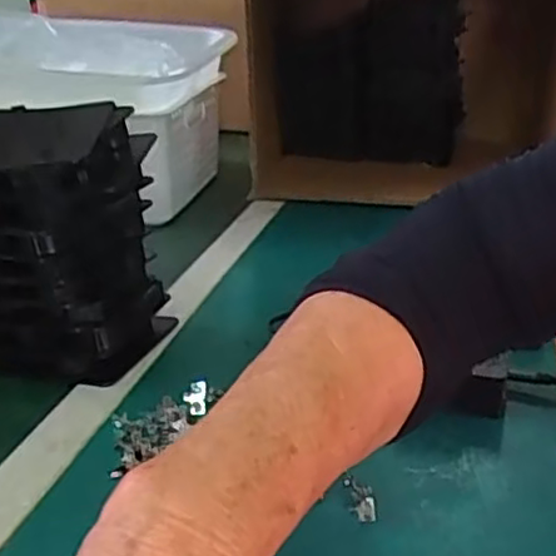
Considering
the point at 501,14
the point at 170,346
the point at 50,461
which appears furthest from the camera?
the point at 501,14

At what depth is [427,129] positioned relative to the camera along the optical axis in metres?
1.072

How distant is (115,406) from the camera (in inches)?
21.61

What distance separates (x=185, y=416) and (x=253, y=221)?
414 millimetres

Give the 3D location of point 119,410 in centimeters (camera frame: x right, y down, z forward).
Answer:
(-10.6, 8.9, 53.7)

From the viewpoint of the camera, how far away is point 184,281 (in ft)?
2.488

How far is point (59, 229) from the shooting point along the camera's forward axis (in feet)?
1.737

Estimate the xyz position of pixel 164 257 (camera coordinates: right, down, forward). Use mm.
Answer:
(-123, -21, 888)

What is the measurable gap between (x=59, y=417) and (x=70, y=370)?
51 mm

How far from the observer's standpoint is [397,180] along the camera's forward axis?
3.517ft

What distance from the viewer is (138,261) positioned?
625 millimetres

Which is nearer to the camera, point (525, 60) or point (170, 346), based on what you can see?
point (170, 346)

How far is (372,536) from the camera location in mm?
427

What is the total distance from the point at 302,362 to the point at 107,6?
1214 millimetres

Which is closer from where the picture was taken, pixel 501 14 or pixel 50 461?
pixel 50 461

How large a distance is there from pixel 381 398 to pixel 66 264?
311mm

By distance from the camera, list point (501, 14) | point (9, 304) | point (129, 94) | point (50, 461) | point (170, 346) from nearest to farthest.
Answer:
1. point (50, 461)
2. point (9, 304)
3. point (170, 346)
4. point (129, 94)
5. point (501, 14)

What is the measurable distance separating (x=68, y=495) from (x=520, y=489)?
26.8cm

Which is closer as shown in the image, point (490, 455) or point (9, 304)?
point (490, 455)

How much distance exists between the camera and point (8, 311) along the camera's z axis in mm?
565

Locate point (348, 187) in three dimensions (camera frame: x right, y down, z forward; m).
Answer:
(0.091, -0.114, 1.026)

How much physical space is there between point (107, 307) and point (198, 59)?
1.523 feet

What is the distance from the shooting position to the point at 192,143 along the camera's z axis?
96.3 cm
